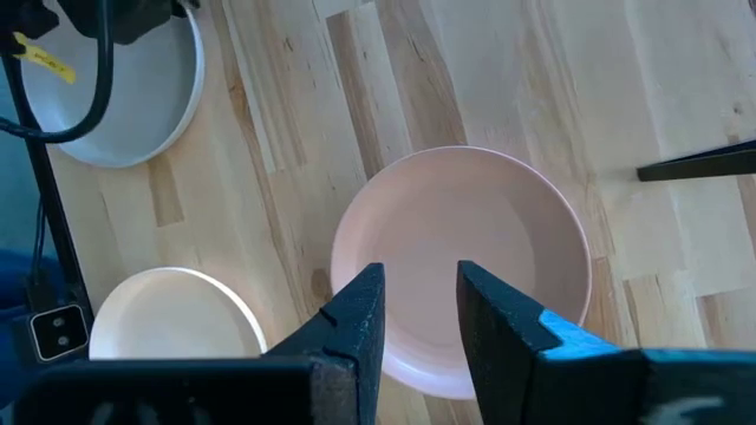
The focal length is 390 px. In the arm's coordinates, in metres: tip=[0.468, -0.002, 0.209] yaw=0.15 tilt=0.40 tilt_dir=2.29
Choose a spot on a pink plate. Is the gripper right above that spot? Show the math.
Pink plate: at (457, 206)
Where the gripper would land: (456, 229)
Error right in the picture ≈ 0.001 m
Error up in the picture ≈ 0.019 m
Picture right, in the arm's axes = (cos(yaw), sin(yaw)) = (cos(0.15), sin(0.15)) = (0.989, 0.149)
Picture up, in the arm's axes = (-sin(yaw), cos(yaw)) = (-0.149, 0.989)
Move = error right × picture right + error up × picture up = 0.001 × (0.989, 0.149) + 0.019 × (-0.149, 0.989) = (-0.002, 0.019) m
Goal = tip + move = (0.468, -0.002) + (-0.002, 0.019) = (0.466, 0.017) m
Distance to move = √((-0.002)² + 0.019²) = 0.019 m
Lined up (within 0.02 m)? 0.019 < 0.02, so yes
